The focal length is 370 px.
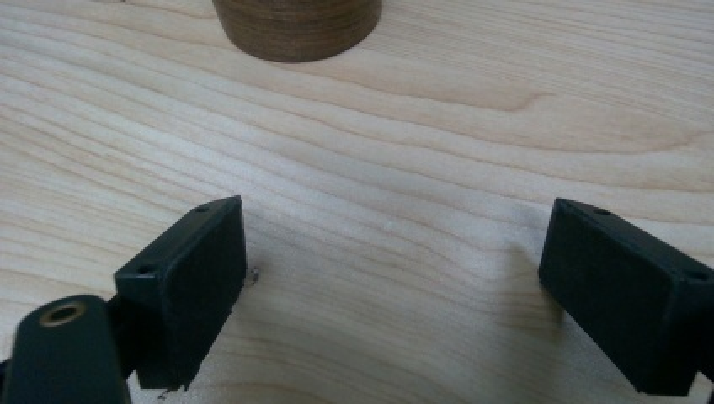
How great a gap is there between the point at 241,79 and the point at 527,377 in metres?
0.13

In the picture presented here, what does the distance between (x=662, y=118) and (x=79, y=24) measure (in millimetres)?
227

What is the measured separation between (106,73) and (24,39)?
43 millimetres

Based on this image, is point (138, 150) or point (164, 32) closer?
point (138, 150)

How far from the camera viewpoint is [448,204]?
0.11m

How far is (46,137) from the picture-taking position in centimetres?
12.5

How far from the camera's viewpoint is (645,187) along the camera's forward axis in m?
0.11

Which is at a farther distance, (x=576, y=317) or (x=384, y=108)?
(x=384, y=108)

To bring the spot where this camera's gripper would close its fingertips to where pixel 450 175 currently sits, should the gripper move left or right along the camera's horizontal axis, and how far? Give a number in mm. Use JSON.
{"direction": "right", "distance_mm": 21}

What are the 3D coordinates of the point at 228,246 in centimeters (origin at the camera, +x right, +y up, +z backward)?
(-2.7, -1.0, -7.8)

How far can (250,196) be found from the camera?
113 millimetres

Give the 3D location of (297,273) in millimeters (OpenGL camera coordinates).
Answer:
(-16, -20, -102)

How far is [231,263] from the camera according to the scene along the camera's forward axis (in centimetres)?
8.0

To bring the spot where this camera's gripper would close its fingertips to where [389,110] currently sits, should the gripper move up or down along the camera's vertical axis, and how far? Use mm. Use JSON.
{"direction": "up", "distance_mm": 39}

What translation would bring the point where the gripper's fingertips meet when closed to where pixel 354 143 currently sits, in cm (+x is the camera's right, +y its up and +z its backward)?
(-0.9, 2.6, -0.9)

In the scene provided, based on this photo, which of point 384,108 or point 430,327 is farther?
point 384,108

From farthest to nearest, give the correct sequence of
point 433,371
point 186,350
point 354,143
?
point 354,143 > point 433,371 > point 186,350

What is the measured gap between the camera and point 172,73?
0.14 metres

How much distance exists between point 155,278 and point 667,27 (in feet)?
0.65

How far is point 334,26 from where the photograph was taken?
0.422 feet

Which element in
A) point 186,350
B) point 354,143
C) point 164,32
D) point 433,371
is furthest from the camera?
point 164,32

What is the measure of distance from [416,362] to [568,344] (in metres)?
0.04

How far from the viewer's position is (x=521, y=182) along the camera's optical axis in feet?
0.38

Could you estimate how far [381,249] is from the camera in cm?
10.5

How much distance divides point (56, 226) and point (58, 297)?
2.3cm

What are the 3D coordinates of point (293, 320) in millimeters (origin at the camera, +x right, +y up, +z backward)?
(-16, -31, -96)

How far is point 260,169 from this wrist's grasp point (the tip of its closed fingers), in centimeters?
4.4
